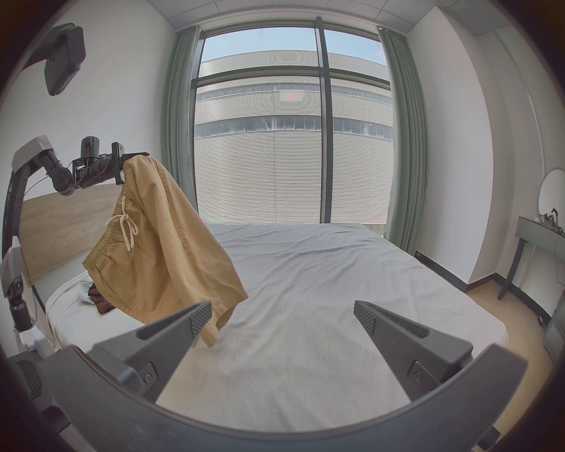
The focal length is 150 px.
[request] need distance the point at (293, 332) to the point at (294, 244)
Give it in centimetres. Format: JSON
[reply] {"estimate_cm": 63.2}
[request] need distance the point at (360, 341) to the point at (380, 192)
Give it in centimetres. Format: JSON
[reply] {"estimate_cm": 155.8}
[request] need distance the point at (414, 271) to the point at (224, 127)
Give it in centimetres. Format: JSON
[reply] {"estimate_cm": 195.4}
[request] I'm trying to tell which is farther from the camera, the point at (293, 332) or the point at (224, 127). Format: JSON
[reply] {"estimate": "point at (224, 127)"}
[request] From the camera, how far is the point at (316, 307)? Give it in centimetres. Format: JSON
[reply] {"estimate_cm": 44.4}
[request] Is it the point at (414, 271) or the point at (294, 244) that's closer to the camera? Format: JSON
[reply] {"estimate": "point at (414, 271)"}
